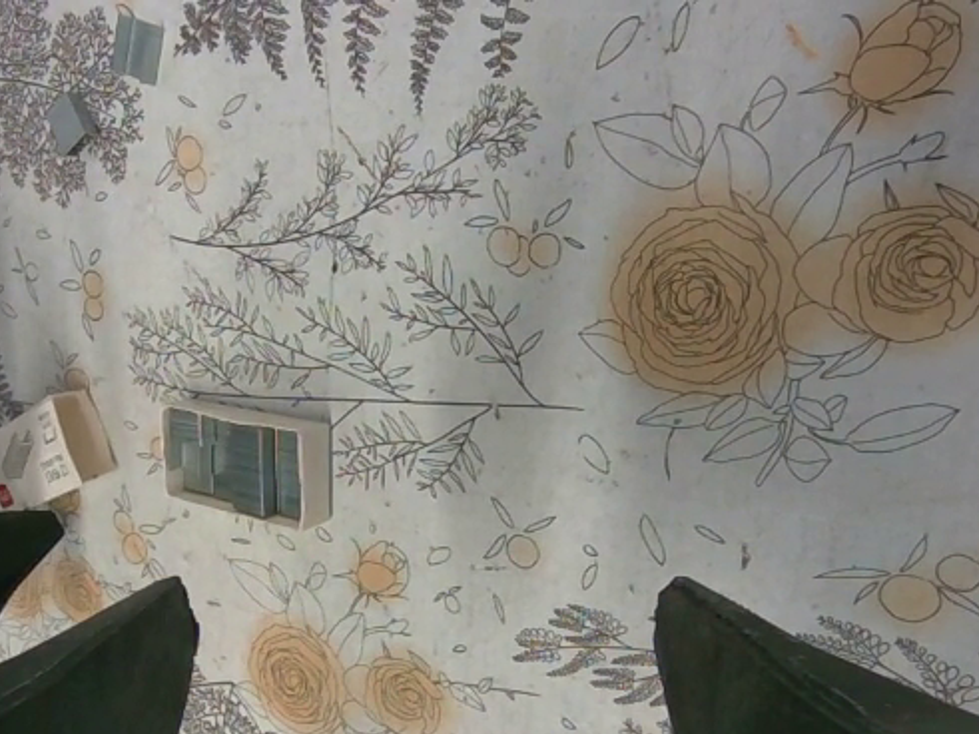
The TCP must translate sideways to align with the small white box near (x=50, y=453), by 13 centimeters left.
The approach-axis offset between the TCP and the small white box near (x=50, y=453) is 11 centimeters.
